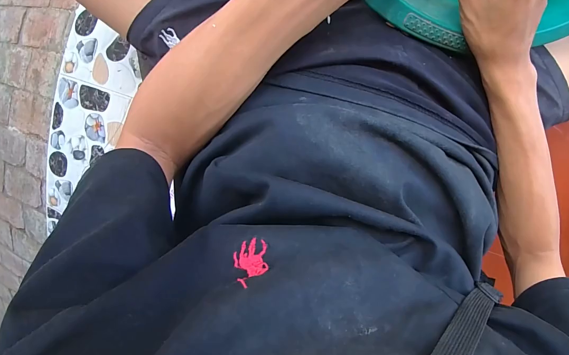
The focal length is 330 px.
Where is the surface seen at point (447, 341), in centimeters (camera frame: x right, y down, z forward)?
(9.1, 9.6, 15.4)

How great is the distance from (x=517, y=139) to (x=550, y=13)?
0.487ft

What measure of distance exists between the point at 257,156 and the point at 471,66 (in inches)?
8.26

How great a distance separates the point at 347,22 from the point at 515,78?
5.92 inches

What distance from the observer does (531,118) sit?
0.729ft

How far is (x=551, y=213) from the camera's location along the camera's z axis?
248 millimetres

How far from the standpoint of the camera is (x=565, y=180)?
400 millimetres

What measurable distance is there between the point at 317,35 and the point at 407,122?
4.20 inches

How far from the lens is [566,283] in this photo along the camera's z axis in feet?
0.694

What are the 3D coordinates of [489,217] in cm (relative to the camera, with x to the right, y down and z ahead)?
(16.6, 3.1, 22.6)

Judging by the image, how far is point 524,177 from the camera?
244 mm

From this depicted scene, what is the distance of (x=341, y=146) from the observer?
0.704 ft

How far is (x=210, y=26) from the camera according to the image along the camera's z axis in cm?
21.5

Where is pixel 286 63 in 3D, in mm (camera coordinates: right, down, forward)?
(-1, -92, 254)

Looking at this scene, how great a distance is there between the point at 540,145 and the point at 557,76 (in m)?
0.100

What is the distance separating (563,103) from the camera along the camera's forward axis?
0.256m

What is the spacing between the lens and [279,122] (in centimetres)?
22.7
